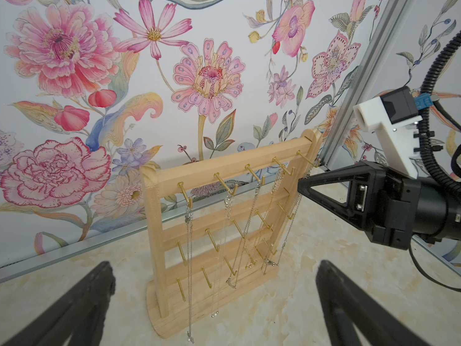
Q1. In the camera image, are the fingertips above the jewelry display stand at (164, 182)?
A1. No

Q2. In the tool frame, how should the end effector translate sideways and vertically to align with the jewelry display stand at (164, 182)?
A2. Left 48 mm, down 21 mm

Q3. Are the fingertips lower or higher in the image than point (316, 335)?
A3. Higher

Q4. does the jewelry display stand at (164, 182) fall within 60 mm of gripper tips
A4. No

